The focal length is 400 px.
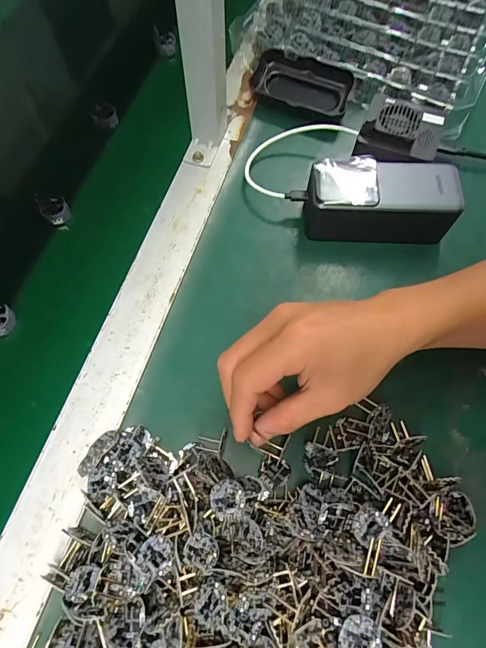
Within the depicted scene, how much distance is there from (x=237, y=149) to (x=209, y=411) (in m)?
0.279

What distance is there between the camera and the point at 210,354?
0.342 meters

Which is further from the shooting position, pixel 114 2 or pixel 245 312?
pixel 114 2

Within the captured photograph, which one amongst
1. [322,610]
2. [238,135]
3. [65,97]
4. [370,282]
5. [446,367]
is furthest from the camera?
[65,97]

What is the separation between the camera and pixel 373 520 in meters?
0.254

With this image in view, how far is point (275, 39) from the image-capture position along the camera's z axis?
439 millimetres

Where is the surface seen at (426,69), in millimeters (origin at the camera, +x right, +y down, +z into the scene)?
(201, -278, 438)

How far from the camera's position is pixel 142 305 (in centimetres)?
35.9

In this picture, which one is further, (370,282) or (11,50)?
(11,50)

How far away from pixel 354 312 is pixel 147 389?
0.583 ft

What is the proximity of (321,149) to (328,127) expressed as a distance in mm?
25

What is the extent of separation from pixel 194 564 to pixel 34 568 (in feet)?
0.398

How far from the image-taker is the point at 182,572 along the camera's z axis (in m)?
0.250

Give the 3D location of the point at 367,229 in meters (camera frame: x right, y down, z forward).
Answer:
(0.114, -0.087, 0.369)

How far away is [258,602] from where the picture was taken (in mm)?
242

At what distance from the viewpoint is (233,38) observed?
0.451m

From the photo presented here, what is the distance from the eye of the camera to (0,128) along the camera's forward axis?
3.224 feet

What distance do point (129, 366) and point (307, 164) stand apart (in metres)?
0.277

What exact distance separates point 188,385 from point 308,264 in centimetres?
15.8

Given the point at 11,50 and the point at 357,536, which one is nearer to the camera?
the point at 357,536

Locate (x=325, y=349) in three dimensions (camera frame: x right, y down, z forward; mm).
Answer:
(47, 15, 227)

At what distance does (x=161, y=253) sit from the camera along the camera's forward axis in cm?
37.6

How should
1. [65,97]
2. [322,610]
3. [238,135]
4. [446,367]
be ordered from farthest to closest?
[65,97]
[238,135]
[446,367]
[322,610]
